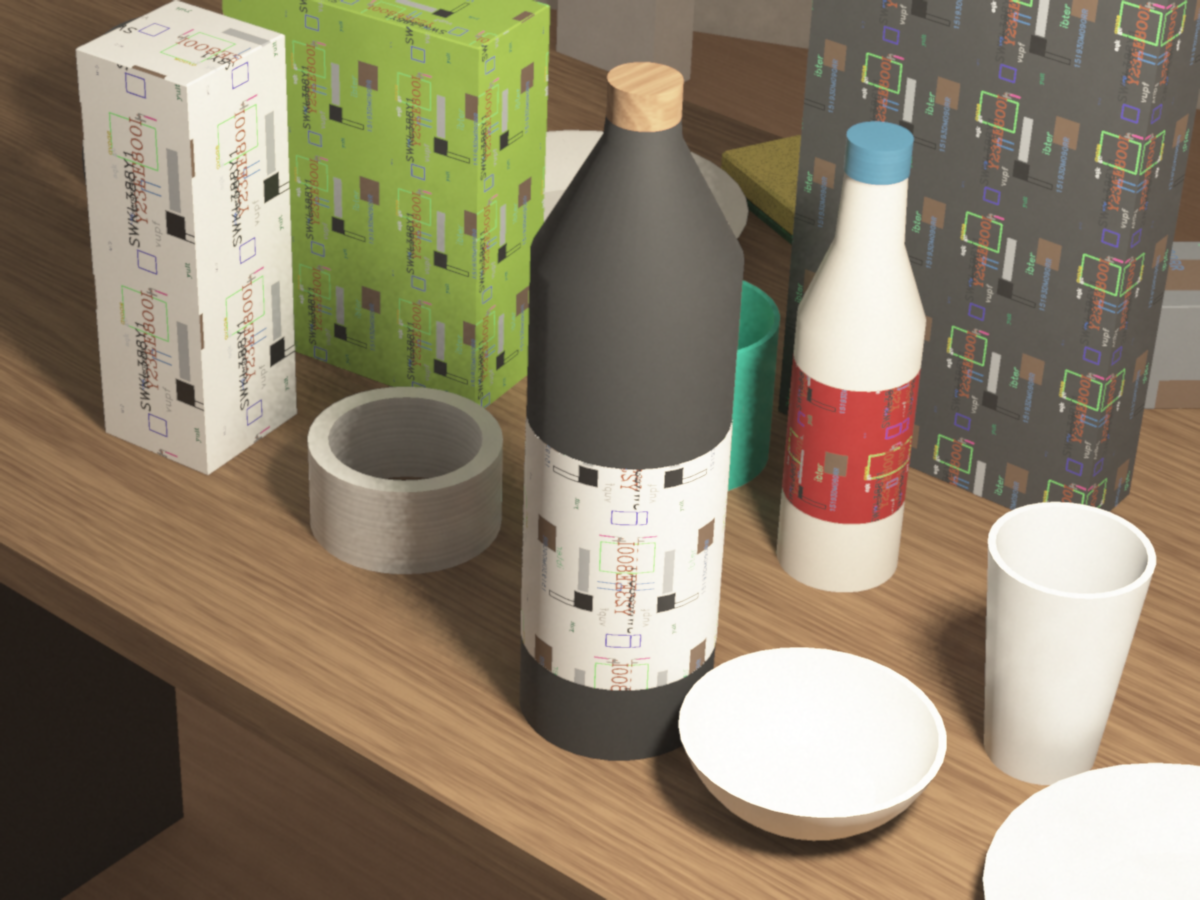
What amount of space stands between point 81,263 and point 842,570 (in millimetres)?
516

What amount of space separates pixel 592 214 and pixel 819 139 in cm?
30.6

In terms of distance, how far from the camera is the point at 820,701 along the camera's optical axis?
3.911ft

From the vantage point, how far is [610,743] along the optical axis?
46.23 inches

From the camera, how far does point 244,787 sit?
2.60 meters

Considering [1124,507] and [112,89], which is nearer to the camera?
[112,89]

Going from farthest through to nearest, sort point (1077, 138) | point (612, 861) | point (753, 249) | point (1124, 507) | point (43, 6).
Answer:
point (43, 6) > point (753, 249) > point (1124, 507) > point (1077, 138) > point (612, 861)

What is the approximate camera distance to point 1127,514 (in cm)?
135.9

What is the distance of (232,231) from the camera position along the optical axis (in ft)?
4.29

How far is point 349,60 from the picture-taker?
1345mm

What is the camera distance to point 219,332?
132.6 cm

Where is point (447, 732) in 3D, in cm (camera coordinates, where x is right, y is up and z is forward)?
(-6.8, -12.7, 119.2)

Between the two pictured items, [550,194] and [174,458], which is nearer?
[174,458]

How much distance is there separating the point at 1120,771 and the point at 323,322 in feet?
1.70

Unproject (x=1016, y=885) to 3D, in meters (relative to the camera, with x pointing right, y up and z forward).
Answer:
(0.172, -0.180, 1.097)

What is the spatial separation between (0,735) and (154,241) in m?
1.11

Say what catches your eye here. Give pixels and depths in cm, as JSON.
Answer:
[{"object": "box", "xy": [414, 183], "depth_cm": 136.0}, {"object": "cup", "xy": [1058, 634], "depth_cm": 112.1}]

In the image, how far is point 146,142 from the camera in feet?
4.17
